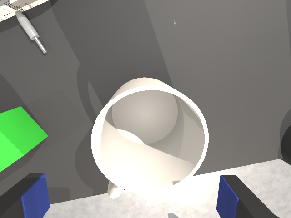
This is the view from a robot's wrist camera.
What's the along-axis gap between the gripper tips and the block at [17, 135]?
3.1 in
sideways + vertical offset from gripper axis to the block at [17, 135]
5.0 in left, 0.1 in up
